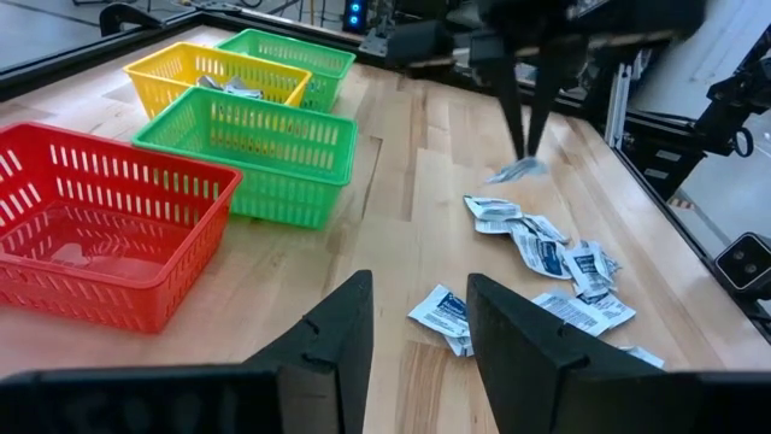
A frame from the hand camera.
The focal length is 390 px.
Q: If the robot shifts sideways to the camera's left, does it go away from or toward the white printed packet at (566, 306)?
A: away from
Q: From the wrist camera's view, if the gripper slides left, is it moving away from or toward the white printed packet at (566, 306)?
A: away from
